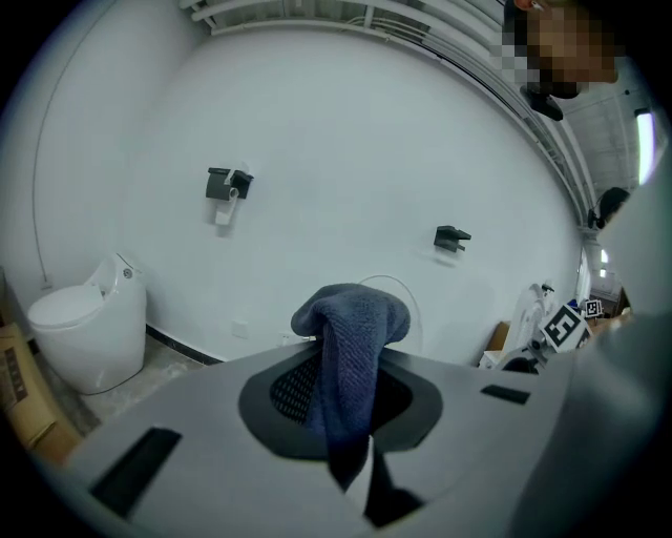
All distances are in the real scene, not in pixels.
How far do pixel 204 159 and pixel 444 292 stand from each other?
1.489 meters

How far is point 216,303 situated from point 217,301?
0.015m

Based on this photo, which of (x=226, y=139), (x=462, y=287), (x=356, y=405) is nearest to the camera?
(x=356, y=405)

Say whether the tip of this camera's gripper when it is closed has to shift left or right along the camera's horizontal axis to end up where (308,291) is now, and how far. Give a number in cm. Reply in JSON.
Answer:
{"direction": "left", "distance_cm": 14.0}

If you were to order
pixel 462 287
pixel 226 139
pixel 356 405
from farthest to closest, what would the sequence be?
pixel 462 287 → pixel 226 139 → pixel 356 405

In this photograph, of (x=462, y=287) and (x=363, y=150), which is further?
(x=462, y=287)

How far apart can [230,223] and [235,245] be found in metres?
0.108

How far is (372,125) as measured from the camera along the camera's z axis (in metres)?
0.638

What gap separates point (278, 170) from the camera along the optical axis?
634 mm

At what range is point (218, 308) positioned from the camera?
69.2 centimetres

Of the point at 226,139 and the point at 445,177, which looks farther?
the point at 445,177

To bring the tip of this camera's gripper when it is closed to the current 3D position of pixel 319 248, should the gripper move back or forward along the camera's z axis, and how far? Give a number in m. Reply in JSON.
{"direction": "forward", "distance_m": 0.590}

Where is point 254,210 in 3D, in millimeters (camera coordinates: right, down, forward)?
(-371, -251, 650)

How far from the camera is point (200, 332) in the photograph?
0.699 meters

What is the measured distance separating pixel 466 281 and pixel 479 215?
41.6cm

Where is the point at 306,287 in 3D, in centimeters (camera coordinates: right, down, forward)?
(-14.1, 9.9, 71.8)

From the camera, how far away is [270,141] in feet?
1.990

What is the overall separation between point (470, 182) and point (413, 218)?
20.48 inches

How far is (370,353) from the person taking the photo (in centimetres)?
7.6

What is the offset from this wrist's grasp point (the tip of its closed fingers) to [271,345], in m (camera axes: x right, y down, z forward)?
(-0.347, 0.360, 0.632)

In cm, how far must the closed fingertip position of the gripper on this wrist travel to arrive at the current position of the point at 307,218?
64.1

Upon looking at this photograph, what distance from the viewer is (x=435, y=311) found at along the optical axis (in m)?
0.806

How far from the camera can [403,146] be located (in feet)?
2.190

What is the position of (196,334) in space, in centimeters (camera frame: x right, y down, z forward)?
(-81.0, 39.9, 69.9)

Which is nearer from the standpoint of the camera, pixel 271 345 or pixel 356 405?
pixel 356 405

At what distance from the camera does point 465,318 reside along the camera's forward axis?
2.768 feet

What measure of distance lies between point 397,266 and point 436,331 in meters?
0.507
